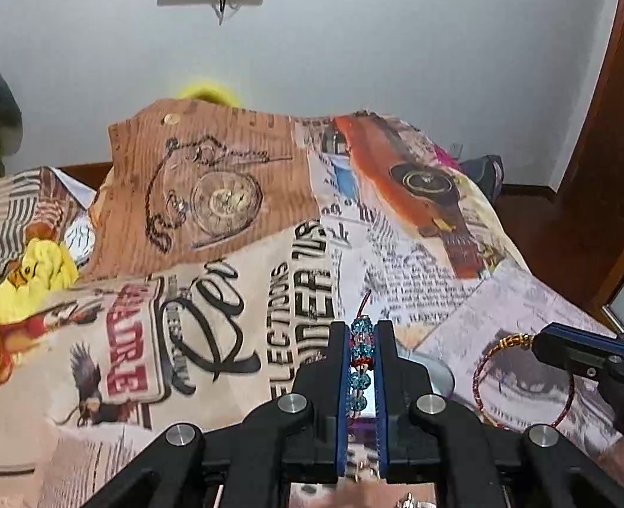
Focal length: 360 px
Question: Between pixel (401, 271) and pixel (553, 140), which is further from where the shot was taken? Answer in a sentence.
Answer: Pixel (553, 140), it's more distant.

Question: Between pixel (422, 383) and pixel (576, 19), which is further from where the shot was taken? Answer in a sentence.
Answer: Pixel (576, 19), it's more distant.

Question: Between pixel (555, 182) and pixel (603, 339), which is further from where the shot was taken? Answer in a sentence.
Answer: Pixel (555, 182), it's more distant.

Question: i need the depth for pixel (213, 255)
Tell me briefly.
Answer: Depth: 0.561 m.

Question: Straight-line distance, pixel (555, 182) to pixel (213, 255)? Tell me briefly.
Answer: Close to 2.284 m.

